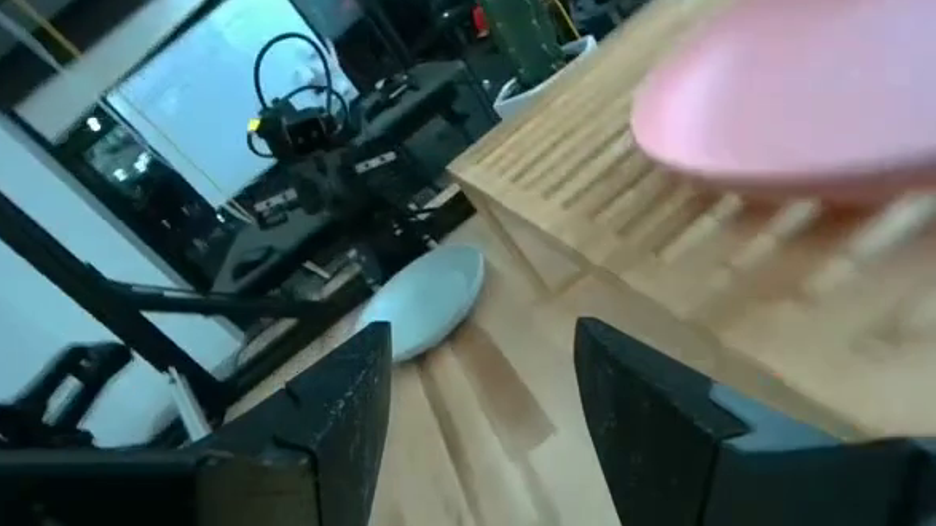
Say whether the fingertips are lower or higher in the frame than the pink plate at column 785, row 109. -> lower
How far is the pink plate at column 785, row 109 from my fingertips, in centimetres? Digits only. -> 17.1
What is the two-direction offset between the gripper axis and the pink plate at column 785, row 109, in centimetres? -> right 12.4 / up 3.9
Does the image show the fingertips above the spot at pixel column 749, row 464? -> yes
